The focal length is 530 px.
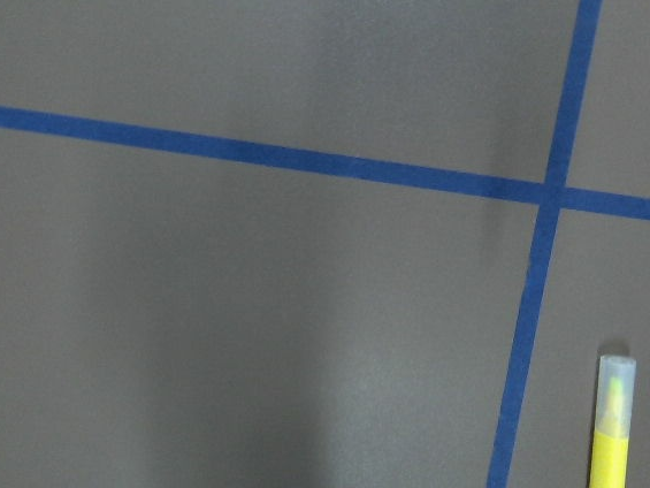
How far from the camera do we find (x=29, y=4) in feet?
0.839

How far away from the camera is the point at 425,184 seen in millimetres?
252

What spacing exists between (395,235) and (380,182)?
2.7cm

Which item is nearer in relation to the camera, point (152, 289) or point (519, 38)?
point (519, 38)

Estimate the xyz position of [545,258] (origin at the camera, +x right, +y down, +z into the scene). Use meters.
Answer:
(0.106, 0.007, 0.252)

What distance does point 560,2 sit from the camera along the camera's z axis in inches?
9.45

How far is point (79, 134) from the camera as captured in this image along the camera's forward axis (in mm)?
261

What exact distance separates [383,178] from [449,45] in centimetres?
6.8

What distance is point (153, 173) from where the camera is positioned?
0.261 m

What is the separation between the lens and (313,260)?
0.853 feet

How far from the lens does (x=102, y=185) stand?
26.3cm

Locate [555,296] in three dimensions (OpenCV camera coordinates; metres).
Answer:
(0.111, 0.025, 0.254)

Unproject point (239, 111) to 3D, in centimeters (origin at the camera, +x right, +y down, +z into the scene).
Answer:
(-4.1, -6.3, 25.5)

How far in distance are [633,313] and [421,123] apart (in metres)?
0.137

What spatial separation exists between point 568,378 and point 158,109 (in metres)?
0.239

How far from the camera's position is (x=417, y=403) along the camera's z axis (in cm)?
26.4

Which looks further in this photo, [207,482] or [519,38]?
[207,482]

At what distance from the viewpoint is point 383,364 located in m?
0.263

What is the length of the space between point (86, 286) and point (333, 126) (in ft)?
0.479

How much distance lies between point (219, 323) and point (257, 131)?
0.097 metres

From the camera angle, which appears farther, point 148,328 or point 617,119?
point 148,328
